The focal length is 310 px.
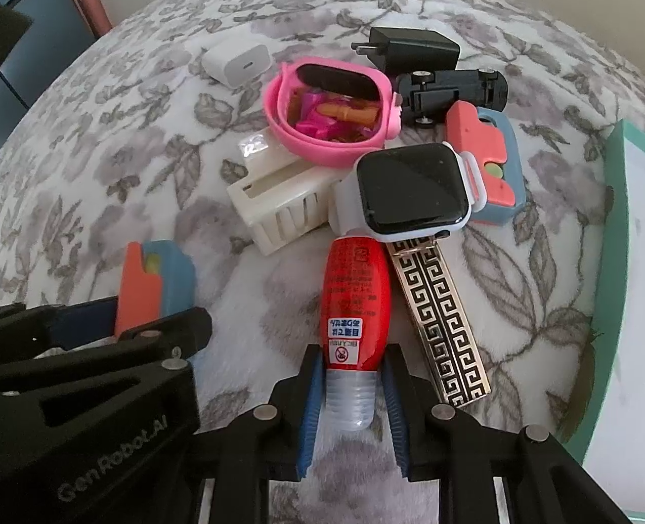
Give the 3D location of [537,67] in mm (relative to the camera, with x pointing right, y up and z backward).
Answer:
(178, 171, -180)

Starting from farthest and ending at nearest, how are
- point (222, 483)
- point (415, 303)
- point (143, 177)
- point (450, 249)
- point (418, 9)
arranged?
point (418, 9) > point (143, 177) > point (450, 249) > point (415, 303) > point (222, 483)

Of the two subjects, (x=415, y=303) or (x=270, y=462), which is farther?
(x=415, y=303)

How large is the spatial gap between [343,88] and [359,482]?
165 mm

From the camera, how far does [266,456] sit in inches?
2.50

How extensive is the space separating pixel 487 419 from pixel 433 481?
1.35 inches

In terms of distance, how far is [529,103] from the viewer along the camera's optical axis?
16.2cm

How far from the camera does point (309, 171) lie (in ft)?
0.407

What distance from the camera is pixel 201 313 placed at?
0.126 metres

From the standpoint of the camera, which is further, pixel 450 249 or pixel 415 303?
pixel 450 249

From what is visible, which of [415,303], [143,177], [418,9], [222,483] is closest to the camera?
[222,483]

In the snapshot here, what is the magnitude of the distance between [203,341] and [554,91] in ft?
0.898

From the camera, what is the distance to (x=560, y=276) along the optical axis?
0.119 m

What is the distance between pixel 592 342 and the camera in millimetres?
97

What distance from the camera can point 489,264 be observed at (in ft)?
0.418

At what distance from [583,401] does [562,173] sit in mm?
130

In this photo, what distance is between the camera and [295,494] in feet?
0.334

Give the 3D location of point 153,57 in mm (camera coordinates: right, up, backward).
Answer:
(-191, 224, -251)

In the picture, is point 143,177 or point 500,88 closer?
point 500,88

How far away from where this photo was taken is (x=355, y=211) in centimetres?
10.5

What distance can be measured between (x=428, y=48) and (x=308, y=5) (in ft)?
0.672

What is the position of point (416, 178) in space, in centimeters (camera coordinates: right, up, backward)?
(3.0, 2.8, -9.7)

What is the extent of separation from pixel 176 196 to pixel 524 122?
223 mm
